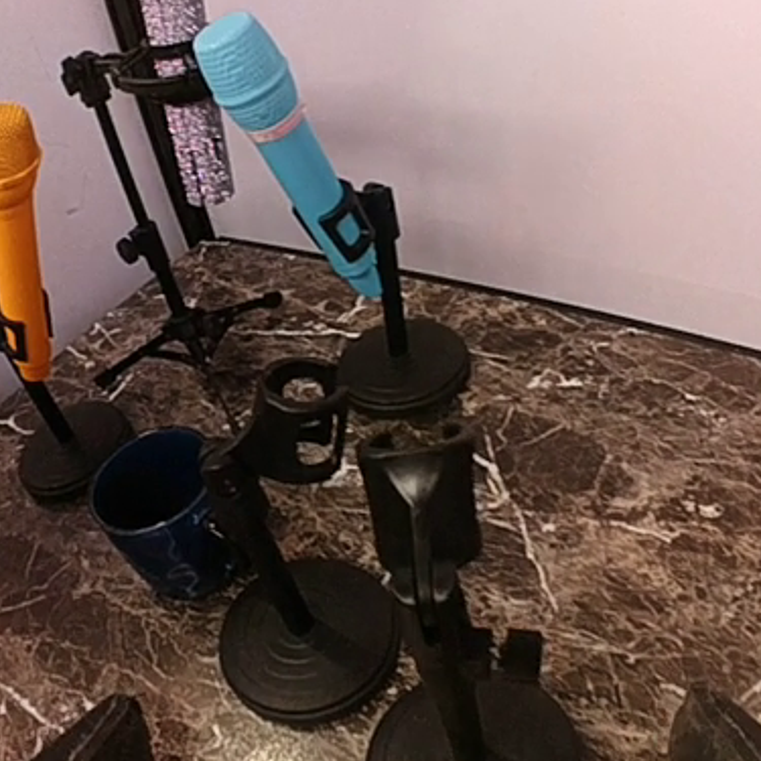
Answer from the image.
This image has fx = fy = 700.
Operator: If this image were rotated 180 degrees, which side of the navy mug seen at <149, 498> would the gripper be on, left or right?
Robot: Left.
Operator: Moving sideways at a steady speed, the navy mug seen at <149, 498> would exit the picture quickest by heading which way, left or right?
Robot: Left.
